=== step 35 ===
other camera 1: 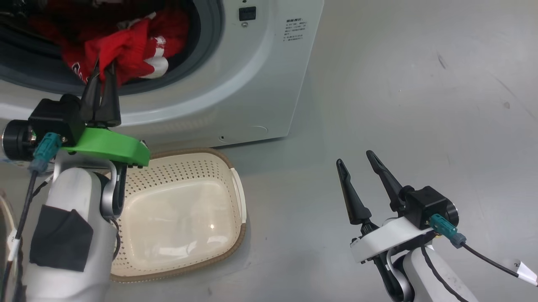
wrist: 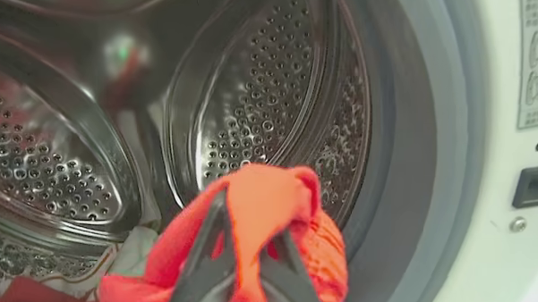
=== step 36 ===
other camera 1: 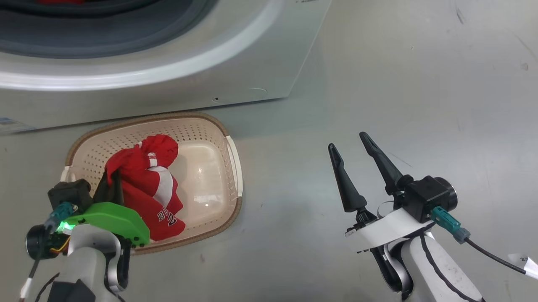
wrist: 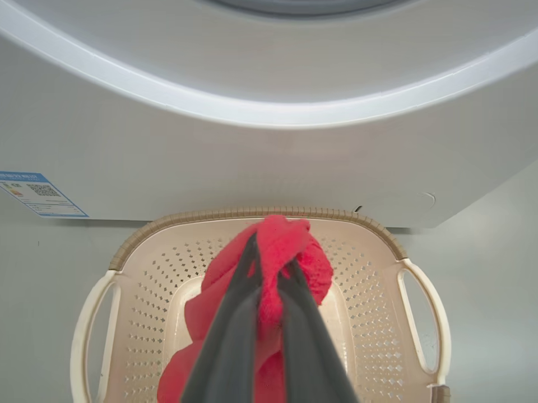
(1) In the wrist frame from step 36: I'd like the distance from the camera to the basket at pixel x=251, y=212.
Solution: 275 mm
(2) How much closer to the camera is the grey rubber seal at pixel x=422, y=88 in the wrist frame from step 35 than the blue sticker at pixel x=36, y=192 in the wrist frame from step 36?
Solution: 154 mm
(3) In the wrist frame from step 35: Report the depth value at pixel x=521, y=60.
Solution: 170 mm
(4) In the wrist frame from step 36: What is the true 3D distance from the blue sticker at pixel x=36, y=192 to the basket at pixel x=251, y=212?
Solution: 256 mm
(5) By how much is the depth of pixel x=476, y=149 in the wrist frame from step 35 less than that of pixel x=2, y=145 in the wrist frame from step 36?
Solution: 60 mm
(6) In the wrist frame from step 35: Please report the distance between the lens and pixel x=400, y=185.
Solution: 187 mm
